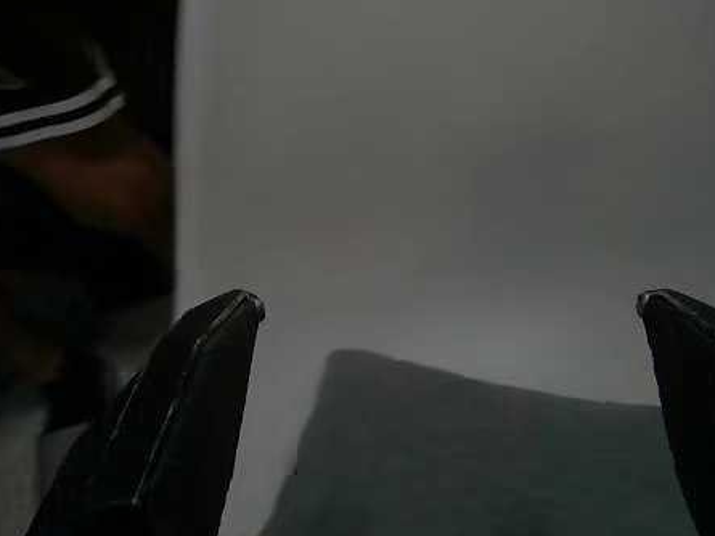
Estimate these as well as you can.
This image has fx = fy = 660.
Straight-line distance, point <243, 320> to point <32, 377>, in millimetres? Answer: Roughly 901 millimetres
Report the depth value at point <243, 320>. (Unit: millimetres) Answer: Roughly 102 millimetres
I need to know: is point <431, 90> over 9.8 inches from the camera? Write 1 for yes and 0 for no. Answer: 1
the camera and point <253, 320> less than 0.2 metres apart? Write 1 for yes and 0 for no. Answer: 1
